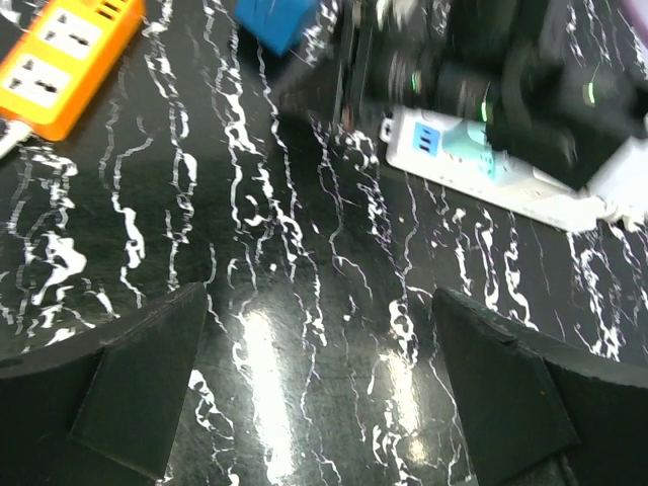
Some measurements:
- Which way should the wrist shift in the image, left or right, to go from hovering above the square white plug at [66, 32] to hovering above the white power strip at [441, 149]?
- Right
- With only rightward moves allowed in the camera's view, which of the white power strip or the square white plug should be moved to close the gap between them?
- The square white plug
